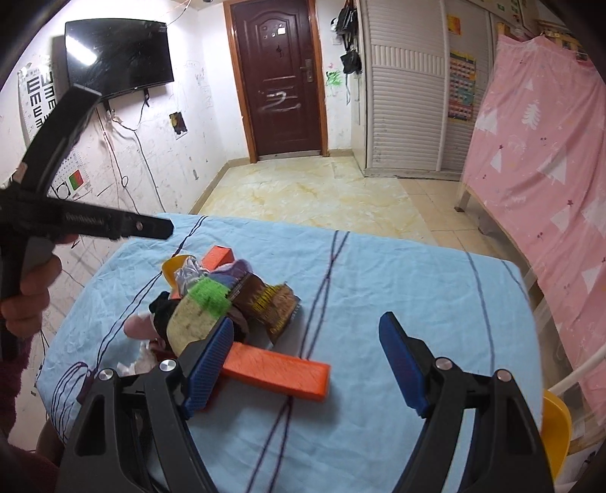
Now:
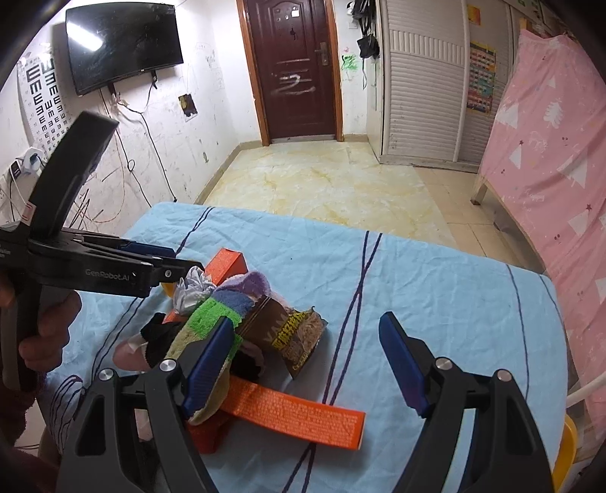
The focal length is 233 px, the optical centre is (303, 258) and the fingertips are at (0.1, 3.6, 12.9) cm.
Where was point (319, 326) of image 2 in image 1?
[292, 299]
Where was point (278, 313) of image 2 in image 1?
[258, 284]
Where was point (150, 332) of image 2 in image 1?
[157, 305]
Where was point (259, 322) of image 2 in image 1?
[243, 291]
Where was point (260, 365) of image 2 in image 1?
[245, 332]
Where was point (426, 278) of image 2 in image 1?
[387, 265]
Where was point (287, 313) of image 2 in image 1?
[265, 285]
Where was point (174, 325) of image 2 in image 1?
[176, 300]
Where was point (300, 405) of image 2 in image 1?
[276, 358]
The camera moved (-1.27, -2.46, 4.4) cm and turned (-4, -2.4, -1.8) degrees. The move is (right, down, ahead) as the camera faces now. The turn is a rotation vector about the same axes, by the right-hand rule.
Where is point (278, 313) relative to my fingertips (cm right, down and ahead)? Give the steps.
Same point in image 1: (258, 284)
Lens distortion: small
Without the rotation = (258, 284) rotated by (4, 2.4, 1.8) degrees = (268, 266)
Disparity in y = 266 - 313 = -47 px
Pixels from centre = 266 - 258 = 8 px
Depth = (focal length × move down - pixels from centre × move ahead) / disparity = (233 × (-2.46) - 8 × 4.4) / (-47) = (-573.18 - 35.2) / (-47) = -608.38 / (-47) = 12.9 cm
Right of the camera = (x - centre x) × depth / focal length = (278 - 303) × 12.9 / 233 = -1.4 cm
Down from the camera = (y - centre y) × depth / focal length = (313 - 258) × 12.9 / 233 = 3.0 cm
Offset = (right, down, depth) - fingertips = (-1.4, 3.0, 12.9) - (0.1, 3.6, 12.9) = (-1.5, -0.6, 0.0) cm
Is that point where the fingertips would close? yes
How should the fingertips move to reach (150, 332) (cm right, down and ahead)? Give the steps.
Same point in image 1: (157, 305)
Lens distortion: too large to triangulate
Depth ≈ 11.4 cm
Right of the camera ≈ -9.4 cm
Down from the camera ≈ 4.5 cm
Offset = (right, down, depth) - fingertips = (-9.4, 4.5, 11.4) - (0.1, 3.6, 12.9) = (-9.5, 0.9, -1.5) cm
Is that point where the fingertips would close? no
